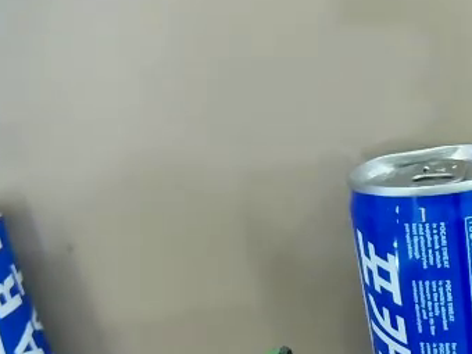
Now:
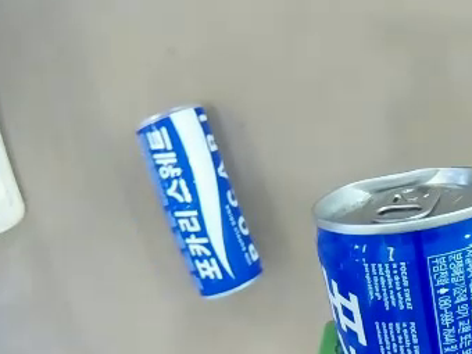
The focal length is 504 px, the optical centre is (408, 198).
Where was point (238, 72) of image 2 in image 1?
[62, 149]
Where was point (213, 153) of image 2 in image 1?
[1, 324]
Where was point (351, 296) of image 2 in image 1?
on the gripper
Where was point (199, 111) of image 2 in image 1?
out of view
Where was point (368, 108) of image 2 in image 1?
[311, 270]
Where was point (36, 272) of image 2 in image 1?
out of view
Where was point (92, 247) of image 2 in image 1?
out of view
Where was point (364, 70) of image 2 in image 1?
[311, 187]
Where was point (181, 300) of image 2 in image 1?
out of view
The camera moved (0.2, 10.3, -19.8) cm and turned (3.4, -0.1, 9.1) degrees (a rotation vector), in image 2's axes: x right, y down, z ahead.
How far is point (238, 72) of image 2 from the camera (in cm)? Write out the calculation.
In image 1: (62, 149)
Lens distortion: too large to triangulate
Estimated depth ~ 34.7 cm
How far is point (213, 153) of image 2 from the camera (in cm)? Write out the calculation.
In image 1: (1, 324)
Lens distortion: too large to triangulate
Estimated depth ~ 32.4 cm
